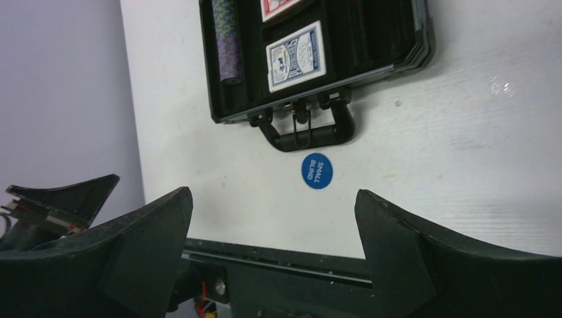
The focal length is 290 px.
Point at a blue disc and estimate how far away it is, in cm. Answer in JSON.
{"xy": [317, 170], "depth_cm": 38.4}
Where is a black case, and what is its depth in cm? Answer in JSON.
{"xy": [377, 31], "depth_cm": 29.9}
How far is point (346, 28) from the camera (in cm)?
32.1
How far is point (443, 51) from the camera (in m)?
0.28
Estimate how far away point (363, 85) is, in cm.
33.1
